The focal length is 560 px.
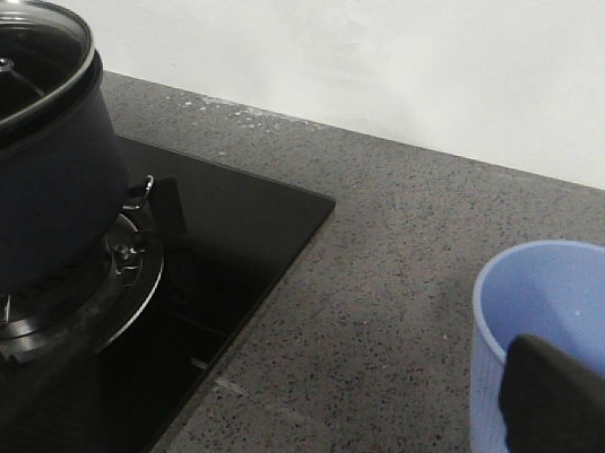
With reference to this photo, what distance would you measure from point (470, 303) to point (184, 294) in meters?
0.185

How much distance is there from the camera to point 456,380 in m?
0.317

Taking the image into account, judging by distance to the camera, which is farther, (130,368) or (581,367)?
(130,368)

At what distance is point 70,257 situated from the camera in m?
0.297

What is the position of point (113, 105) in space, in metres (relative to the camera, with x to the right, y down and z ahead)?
(-0.184, -0.118, 0.544)

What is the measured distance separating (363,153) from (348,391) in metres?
0.234

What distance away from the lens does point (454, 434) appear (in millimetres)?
293

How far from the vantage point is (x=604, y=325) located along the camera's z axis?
247mm

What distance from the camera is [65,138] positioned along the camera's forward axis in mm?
265

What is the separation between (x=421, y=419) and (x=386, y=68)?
0.913ft

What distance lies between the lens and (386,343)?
33.7cm

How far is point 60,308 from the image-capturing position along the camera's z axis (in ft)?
1.087

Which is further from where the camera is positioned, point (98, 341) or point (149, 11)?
point (149, 11)

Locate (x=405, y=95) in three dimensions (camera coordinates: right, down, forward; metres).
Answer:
(0.085, -0.109, 0.462)

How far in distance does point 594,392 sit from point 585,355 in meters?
0.191

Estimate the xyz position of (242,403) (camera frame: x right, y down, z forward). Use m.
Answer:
(-0.033, 0.098, 0.310)

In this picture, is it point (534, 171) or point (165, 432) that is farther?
point (534, 171)

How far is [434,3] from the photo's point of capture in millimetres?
403

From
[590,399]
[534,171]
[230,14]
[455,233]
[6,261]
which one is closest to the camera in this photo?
[590,399]

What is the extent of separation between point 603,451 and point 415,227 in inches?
13.25

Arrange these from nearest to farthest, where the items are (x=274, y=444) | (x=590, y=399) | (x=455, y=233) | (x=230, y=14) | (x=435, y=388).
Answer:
(x=590, y=399) → (x=274, y=444) → (x=435, y=388) → (x=455, y=233) → (x=230, y=14)

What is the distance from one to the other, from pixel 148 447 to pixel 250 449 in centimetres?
5.2

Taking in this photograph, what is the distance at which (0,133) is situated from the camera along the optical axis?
0.242m
